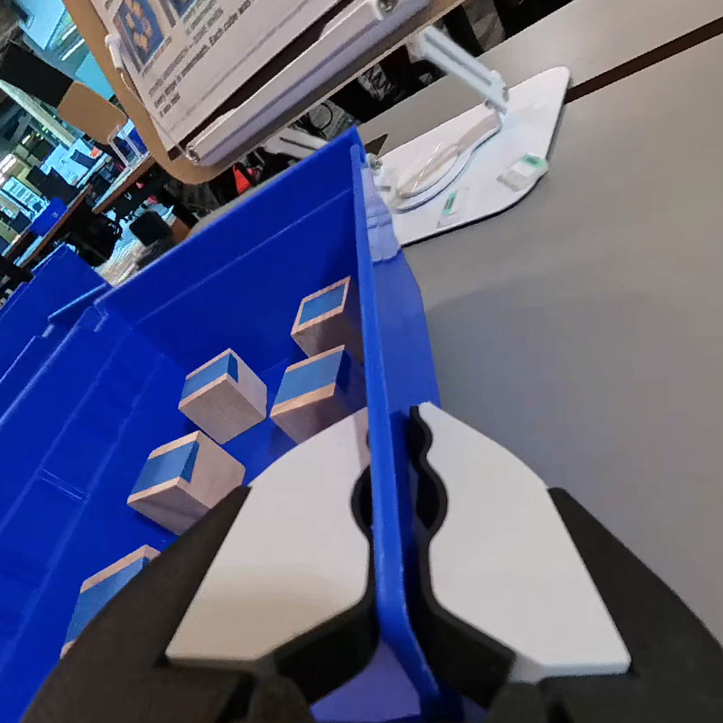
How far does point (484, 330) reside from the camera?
0.938 ft

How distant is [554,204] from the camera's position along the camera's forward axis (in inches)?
12.46

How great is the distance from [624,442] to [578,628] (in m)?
0.148

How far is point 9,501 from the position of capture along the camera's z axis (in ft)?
0.756

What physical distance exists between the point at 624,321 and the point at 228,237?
236 millimetres

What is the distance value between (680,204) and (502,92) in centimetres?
20.5

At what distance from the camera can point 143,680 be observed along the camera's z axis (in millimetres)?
58

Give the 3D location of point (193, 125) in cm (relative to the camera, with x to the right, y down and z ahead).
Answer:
(-11.8, -16.3, 38.9)

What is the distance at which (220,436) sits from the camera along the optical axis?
32.3 cm

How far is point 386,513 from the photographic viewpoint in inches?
3.48

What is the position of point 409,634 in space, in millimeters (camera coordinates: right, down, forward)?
(8, 48, 76)

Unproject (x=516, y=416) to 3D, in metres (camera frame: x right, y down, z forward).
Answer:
(0.078, 0.030, 0.231)

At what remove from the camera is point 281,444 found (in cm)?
28.6

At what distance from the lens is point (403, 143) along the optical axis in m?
0.550

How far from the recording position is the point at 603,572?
7.1 cm

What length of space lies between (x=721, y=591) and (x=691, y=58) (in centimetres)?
33.1

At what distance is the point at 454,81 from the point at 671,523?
1.764 feet
